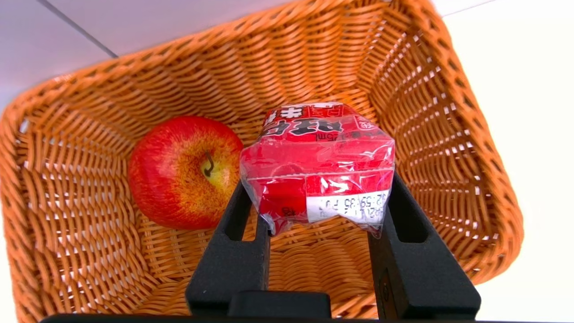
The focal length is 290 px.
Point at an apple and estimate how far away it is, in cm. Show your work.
Position in the image: (186, 173)
Opposite edges: (175, 228), (190, 116)
Size in pixels = √((190 − 175)² + (228 − 116)²) = 113 px
True size ≈ 7.3 cm
Distance = focal length × true size / size in pixels = 290 × 7.3 / 113 = 18.7 cm
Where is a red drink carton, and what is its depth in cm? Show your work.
Position in the image: (313, 156)
Opposite edges: (240, 169), (394, 167)
Size in pixels = √((394 − 240)² + (169 − 167)²) = 154 px
True size ≈ 4.3 cm
Distance = focal length × true size / size in pixels = 290 × 4.3 / 154 = 8.1 cm
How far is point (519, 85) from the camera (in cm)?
26.3
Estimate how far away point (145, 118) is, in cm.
23.7
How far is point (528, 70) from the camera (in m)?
0.265
